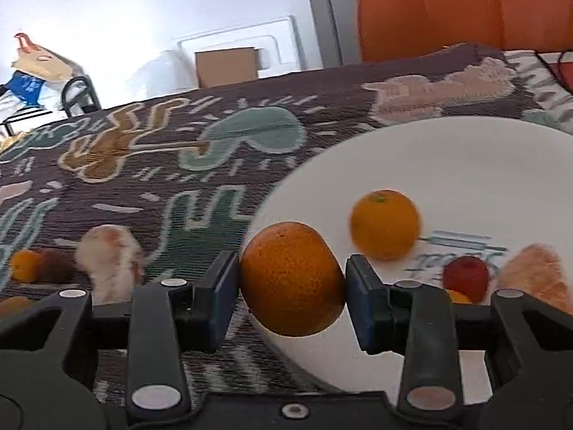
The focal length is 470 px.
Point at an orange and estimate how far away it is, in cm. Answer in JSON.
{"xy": [290, 275], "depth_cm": 11.8}
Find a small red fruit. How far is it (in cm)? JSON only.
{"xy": [465, 275], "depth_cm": 19.9}
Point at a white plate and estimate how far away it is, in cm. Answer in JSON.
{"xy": [493, 187], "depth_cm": 26.2}
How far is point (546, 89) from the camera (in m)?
0.366
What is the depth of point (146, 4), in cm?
173.6
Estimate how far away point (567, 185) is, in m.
0.230
